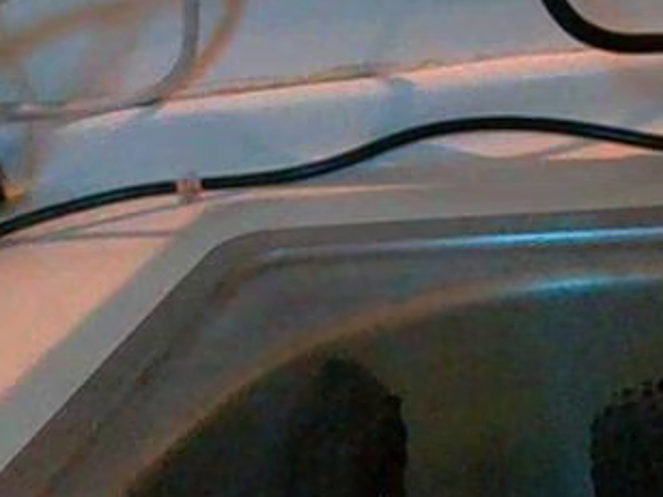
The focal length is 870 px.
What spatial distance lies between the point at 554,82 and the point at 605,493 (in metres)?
0.26

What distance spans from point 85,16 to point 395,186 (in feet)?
0.51

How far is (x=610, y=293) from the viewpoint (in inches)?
9.42

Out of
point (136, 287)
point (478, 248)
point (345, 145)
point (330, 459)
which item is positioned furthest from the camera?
point (345, 145)

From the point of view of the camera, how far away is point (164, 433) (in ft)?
0.76

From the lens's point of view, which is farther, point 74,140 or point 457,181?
point 74,140

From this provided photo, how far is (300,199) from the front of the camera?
1.167 ft

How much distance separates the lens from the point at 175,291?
30.0 cm

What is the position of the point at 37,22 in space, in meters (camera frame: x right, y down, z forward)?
(-0.124, -0.095, 0.406)

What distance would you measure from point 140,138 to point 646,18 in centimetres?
21.9

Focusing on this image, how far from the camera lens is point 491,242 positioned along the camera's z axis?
275 millimetres

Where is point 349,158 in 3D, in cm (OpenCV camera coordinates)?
(0.9, -3.6, 36.6)

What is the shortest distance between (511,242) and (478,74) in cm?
9.7

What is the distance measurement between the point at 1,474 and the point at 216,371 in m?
0.06

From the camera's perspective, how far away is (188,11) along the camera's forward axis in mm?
380

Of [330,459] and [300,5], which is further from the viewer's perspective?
[300,5]

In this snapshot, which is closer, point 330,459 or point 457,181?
point 330,459

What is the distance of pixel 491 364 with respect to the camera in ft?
0.83

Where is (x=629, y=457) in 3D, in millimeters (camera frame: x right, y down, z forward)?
(31, 22, 86)

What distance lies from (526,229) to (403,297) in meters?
0.05

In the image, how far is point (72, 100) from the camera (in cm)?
42.1

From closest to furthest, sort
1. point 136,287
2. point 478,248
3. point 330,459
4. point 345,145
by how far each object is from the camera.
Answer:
point 330,459 < point 478,248 < point 136,287 < point 345,145

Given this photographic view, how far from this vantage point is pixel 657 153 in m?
0.31
